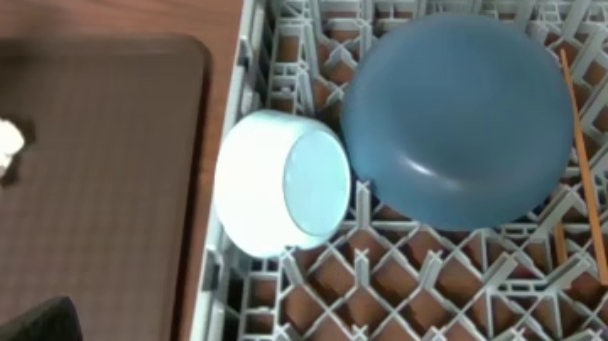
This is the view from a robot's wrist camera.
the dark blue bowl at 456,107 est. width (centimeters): 19
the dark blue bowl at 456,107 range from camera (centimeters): 43
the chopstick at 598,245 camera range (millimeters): 461
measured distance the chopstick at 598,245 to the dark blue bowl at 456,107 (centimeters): 17
